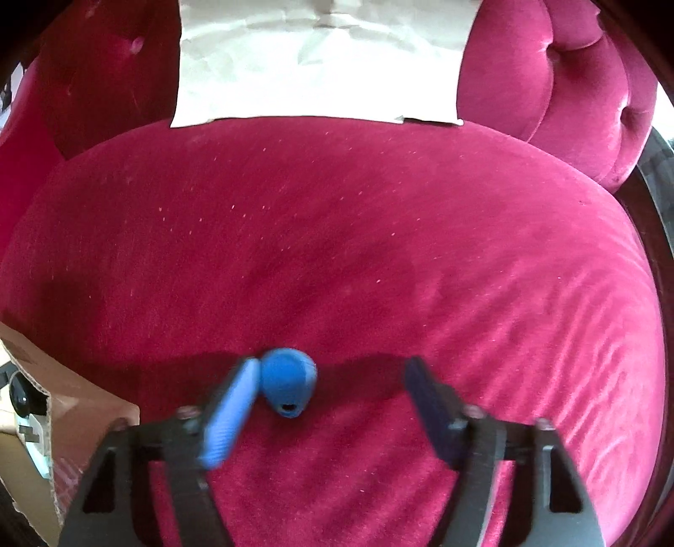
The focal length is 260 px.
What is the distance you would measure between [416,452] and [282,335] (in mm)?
90

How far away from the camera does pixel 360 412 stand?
113 mm

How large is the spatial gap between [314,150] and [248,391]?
0.553 feet

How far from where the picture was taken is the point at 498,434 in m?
0.061

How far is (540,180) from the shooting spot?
17.4 centimetres

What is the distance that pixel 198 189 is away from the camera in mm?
163

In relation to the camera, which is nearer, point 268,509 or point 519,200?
point 268,509

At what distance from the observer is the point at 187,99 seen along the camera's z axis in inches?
7.24

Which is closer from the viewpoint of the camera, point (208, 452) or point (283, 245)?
point (208, 452)

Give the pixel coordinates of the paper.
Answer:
[320,59]

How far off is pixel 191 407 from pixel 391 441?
0.295 feet

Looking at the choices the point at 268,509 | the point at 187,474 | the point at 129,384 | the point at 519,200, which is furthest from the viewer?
the point at 519,200

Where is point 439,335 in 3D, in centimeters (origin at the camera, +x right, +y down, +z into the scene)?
(5.6, 2.2, 12.6)

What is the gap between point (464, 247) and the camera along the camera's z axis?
5.69 inches

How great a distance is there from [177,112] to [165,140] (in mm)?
38

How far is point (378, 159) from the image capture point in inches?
6.73

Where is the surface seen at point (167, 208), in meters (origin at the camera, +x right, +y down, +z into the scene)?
(-0.123, -0.063, 0.157)

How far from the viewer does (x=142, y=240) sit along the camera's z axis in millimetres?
148
